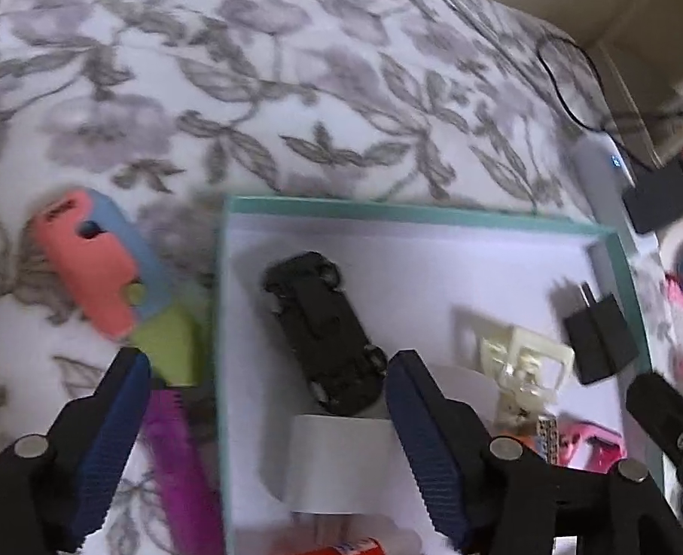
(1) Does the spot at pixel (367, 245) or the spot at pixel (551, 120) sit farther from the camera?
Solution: spot at pixel (551, 120)
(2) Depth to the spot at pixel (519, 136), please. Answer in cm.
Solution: 34.2
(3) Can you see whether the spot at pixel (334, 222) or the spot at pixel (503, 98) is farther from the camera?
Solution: spot at pixel (503, 98)
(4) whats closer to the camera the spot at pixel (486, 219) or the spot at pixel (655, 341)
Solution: spot at pixel (486, 219)
